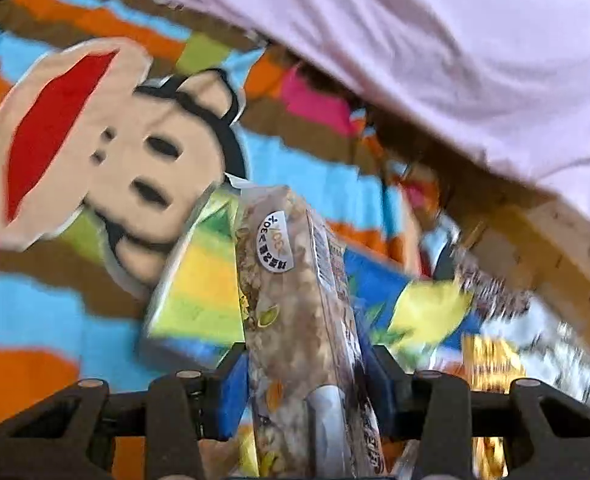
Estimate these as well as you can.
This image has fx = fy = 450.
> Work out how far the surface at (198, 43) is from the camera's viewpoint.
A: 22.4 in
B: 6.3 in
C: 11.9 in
A
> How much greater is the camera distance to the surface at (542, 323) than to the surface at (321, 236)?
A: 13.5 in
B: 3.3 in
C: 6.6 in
A
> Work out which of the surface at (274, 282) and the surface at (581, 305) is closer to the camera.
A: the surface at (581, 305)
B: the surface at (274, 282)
B
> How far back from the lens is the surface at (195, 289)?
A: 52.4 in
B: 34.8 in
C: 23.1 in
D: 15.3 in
D
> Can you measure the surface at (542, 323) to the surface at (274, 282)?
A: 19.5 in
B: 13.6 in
A
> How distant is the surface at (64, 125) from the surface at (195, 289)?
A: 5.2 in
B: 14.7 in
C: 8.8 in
C
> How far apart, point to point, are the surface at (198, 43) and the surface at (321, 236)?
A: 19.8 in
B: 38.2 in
A
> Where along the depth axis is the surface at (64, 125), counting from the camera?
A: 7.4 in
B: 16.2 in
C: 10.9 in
B
